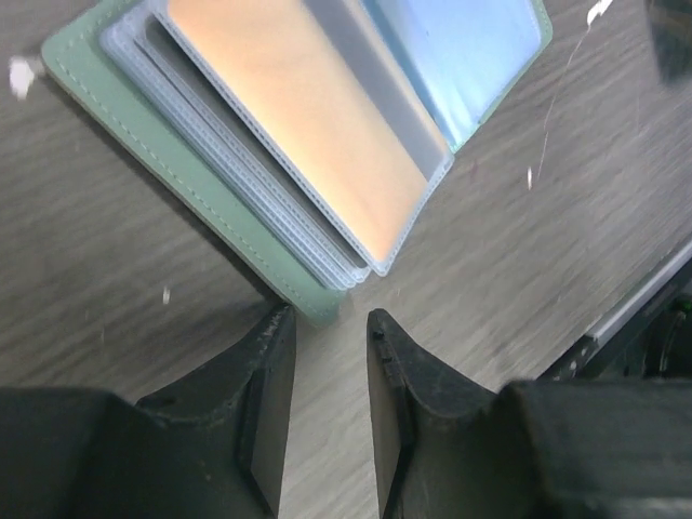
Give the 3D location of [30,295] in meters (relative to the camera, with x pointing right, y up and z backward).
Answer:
(-0.078, -0.009, -0.112)

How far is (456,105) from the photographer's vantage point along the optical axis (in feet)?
0.551

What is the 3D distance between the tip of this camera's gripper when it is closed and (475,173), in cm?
8.8

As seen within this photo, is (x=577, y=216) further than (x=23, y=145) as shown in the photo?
Yes

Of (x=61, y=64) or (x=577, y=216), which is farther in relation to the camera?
(x=577, y=216)

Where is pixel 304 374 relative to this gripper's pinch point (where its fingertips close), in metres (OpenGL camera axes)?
(-0.008, -0.020, -0.009)

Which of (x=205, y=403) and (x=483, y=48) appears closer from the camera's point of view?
(x=205, y=403)

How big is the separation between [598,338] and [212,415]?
0.818 ft

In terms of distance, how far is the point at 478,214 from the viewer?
19.3cm

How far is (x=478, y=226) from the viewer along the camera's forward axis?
0.194 m

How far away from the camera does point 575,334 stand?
0.245m

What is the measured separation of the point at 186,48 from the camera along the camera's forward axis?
0.105 m

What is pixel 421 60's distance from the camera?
0.496ft

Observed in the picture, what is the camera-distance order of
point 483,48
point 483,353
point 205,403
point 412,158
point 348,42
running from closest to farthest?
point 205,403
point 348,42
point 412,158
point 483,48
point 483,353

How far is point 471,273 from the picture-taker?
0.196m

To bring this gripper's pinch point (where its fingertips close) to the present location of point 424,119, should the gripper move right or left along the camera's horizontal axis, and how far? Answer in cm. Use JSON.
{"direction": "right", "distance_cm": 3.1}

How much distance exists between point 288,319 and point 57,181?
0.225 feet

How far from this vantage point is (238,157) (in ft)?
0.405

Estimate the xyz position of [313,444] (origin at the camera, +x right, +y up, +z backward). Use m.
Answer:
(-0.012, -0.066, -0.165)

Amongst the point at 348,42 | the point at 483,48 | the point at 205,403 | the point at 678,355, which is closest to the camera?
the point at 205,403

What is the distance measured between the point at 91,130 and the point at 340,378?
4.34 inches

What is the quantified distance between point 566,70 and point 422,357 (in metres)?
0.173

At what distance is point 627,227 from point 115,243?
25.5 cm

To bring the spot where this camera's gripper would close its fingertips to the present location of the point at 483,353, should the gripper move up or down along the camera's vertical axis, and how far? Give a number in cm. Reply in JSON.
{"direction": "down", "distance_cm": 2.3}

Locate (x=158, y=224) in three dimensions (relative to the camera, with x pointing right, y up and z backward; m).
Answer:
(-0.051, 0.010, -0.126)

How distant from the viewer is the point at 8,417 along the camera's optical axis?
3.2 centimetres

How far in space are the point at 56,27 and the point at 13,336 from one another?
2.94 inches
